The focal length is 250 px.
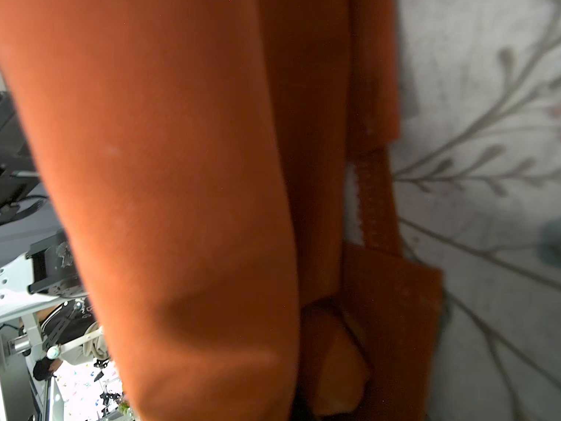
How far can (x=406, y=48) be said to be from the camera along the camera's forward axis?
0.060 meters

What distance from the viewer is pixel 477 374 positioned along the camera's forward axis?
0.068 m

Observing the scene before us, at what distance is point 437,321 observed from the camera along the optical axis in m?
0.073

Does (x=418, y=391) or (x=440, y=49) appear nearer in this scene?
(x=440, y=49)

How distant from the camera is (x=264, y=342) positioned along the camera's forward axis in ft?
0.203

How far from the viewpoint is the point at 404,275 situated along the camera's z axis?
0.251ft

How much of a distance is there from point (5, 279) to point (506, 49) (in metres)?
0.480

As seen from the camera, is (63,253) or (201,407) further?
(63,253)

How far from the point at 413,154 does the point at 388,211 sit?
1.6 centimetres

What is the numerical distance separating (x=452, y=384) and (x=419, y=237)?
3.8cm

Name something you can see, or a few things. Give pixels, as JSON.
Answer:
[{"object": "skirt", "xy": [166, 176]}]

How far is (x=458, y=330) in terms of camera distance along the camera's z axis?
69 millimetres

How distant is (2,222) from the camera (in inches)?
7.41

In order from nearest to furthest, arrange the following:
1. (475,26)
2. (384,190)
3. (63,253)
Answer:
(475,26) < (384,190) < (63,253)

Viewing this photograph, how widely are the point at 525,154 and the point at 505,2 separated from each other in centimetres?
2.5

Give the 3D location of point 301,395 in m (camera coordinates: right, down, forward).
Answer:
(0.005, 0.048, 0.072)

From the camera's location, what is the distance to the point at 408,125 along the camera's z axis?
0.210 ft

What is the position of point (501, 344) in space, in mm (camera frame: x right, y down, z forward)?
(48, 27, 63)
